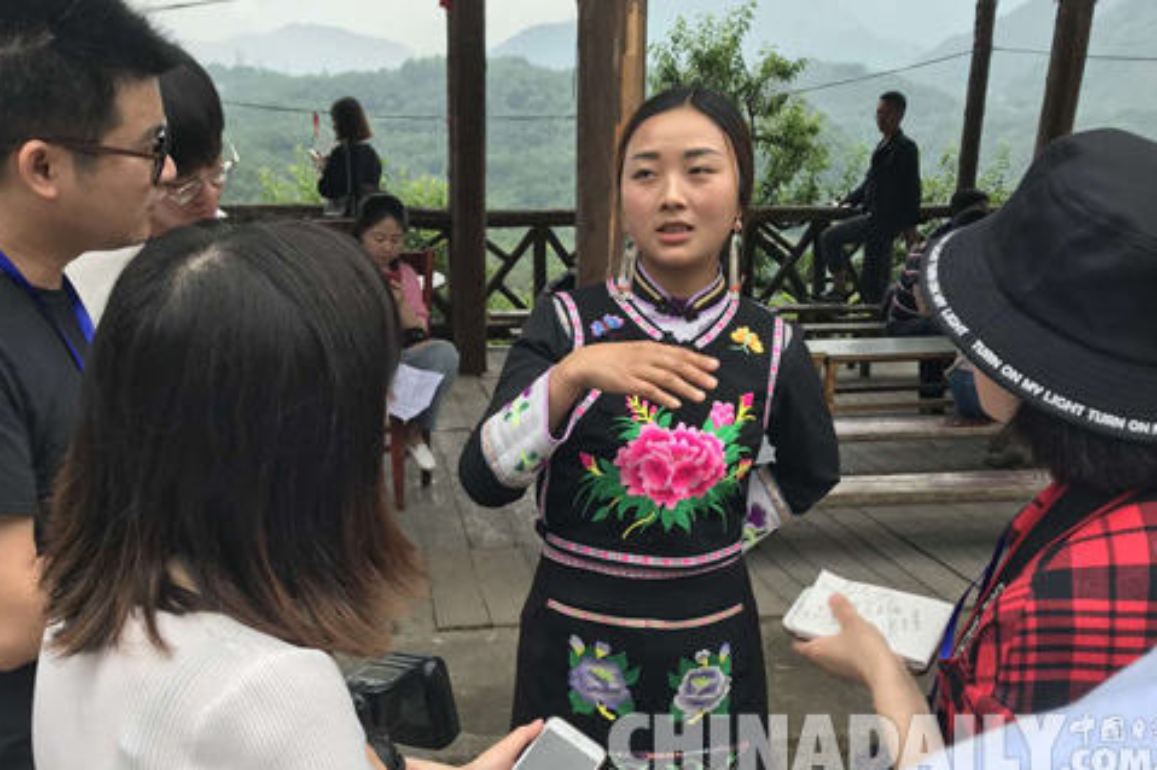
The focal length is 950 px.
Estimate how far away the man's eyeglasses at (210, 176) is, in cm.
192.7
